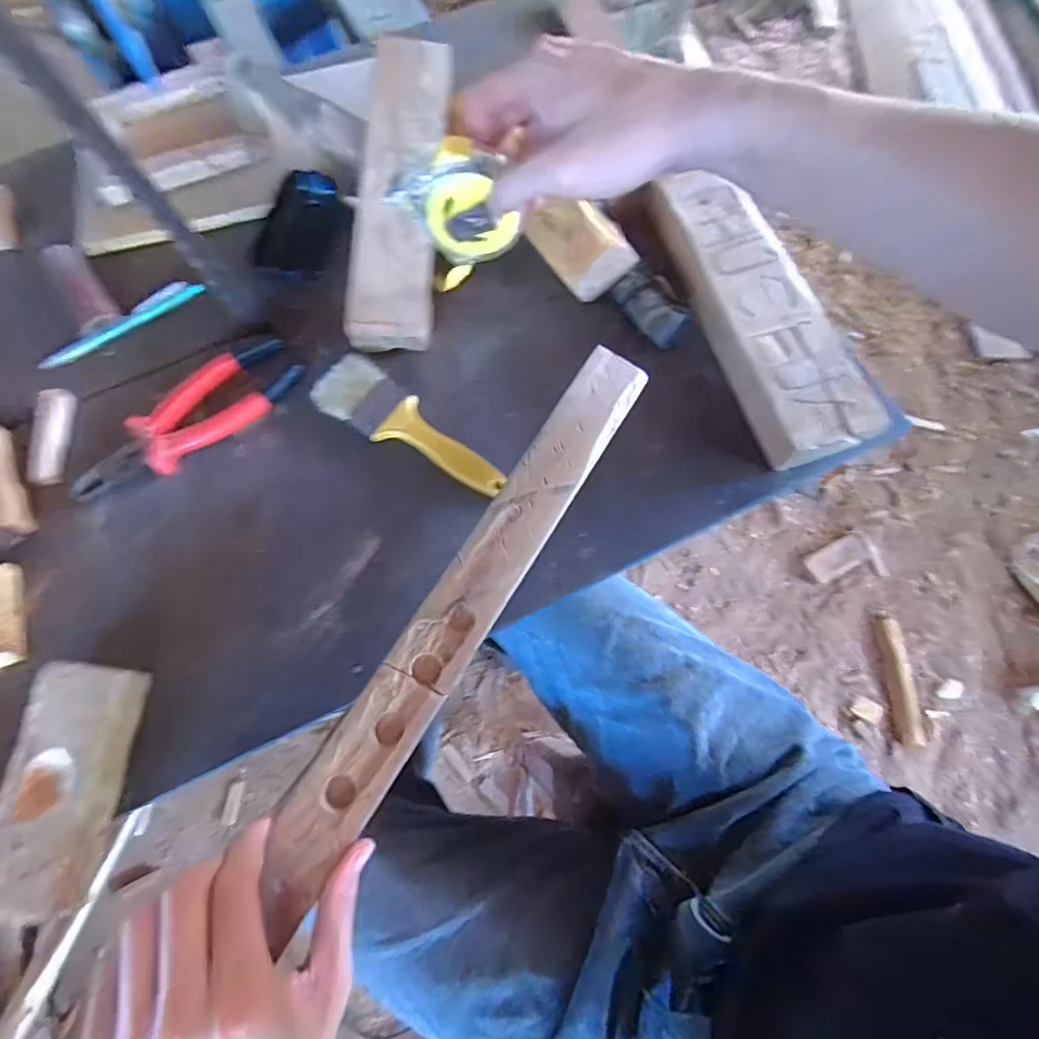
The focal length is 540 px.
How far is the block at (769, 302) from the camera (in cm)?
43.0
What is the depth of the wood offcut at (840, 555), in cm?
110.2
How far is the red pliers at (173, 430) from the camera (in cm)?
41.9
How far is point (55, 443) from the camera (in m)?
0.42
